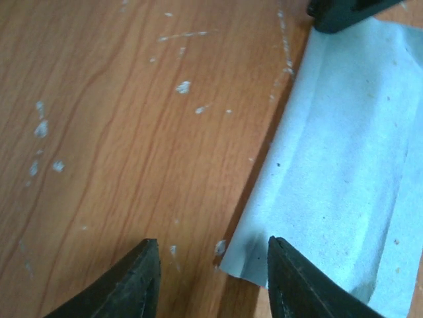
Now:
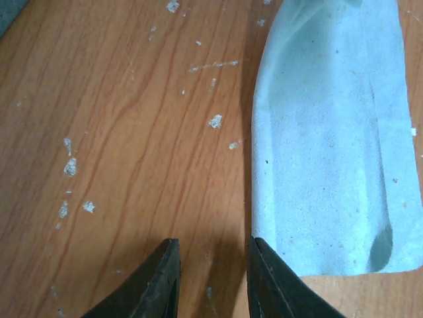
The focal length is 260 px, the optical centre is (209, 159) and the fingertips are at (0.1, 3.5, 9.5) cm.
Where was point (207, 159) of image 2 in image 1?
[174, 122]
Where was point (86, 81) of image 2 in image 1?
[59, 50]
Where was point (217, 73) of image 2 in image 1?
[185, 42]
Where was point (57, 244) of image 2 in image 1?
[26, 200]
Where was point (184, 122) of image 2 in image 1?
[152, 87]
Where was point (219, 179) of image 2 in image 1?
[185, 142]
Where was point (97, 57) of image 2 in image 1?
[70, 27]
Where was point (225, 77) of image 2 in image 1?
[193, 46]
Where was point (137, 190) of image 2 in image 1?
[105, 150]
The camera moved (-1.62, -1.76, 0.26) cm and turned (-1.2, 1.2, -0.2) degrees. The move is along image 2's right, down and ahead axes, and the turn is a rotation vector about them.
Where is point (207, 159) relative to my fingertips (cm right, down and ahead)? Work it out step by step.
Match in image 1: (174, 122)
Lens distortion: small
Without the rotation = (174, 122) rotated by (1.2, -1.2, 0.2) degrees = (168, 116)
Shift in y = 116 - 159 = -43 px
Pixels from centre = 116 - 159 = -43 px
Depth = (focal length * move down - pixels from centre * move ahead) / shift = (260 * (-1.76) - (-43) * 0.26) / (-43) = (-457.6 - (-11.18)) / (-43) = -446.42 / (-43) = 10.4 cm
Right of the camera = (x - centre x) * depth / focal length = (207 - 209) * 10.4 / 260 = -0.1 cm
Down from the camera = (y - centre y) * depth / focal length = (159 - 159) * 10.4 / 260 = 0.0 cm
From the fingertips = (right, down, depth) - fingertips = (-0.1, 0.0, 10.4) - (0.1, 3.5, 9.5) = (-0.2, -3.5, 0.9) cm
Between the fingers? no
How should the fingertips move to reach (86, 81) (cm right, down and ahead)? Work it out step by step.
Match in image 1: (59, 50)
Lens distortion: small
Without the rotation = (59, 50) rotated by (1.2, -1.2, 0.2) degrees = (51, 42)
Shift in y = 42 - 81 = -39 px
Pixels from centre = 42 - 159 = -117 px
Depth = (focal length * move down - pixels from centre * move ahead) / shift = (260 * (-1.76) - (-117) * 0.26) / (-39) = (-457.6 - (-30.42)) / (-39) = -427.18 / (-39) = 11.0 cm
Right of the camera = (x - centre x) * depth / focal length = (86 - 209) * 11.0 / 260 = -5.2 cm
Down from the camera = (y - centre y) * depth / focal length = (81 - 159) * 11.0 / 260 = -3.3 cm
From the fingertips = (right, down, depth) - fingertips = (-5.2, -3.3, 11.0) - (0.1, 3.5, 9.5) = (-5.3, -6.8, 1.5) cm
Between the fingers? no
